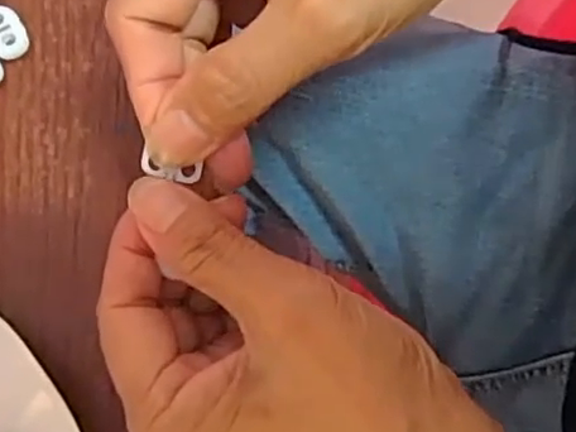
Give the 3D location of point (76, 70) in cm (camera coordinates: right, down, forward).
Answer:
(-8.2, -5.6, 28.4)

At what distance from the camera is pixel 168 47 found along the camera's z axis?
214mm

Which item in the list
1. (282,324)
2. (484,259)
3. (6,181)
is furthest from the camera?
(484,259)

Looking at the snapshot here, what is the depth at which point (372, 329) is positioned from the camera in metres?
0.19

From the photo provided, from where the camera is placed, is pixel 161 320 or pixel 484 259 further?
pixel 484 259

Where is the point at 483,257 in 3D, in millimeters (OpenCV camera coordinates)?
(98, 21, 391)

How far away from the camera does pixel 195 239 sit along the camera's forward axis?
208 millimetres

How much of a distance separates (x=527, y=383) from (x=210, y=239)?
0.22 meters

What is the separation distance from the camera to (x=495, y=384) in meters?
0.39

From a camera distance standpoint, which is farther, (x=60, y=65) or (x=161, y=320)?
(x=60, y=65)

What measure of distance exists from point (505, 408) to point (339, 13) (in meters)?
0.25

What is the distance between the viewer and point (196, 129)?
0.692ft

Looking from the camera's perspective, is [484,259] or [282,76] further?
[484,259]

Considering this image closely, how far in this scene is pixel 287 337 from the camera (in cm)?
18.5

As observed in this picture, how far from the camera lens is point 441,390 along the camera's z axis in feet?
0.64

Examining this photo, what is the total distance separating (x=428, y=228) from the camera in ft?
1.28

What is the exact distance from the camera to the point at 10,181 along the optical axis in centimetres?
27.0

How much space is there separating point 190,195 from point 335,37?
60mm

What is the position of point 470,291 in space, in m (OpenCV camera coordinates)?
(0.093, 0.039, 0.395)

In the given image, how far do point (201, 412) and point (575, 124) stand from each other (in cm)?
27.1

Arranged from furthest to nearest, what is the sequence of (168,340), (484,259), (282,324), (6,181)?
(484,259), (6,181), (168,340), (282,324)

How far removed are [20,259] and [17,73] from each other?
73mm

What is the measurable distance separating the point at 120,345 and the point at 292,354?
53 millimetres
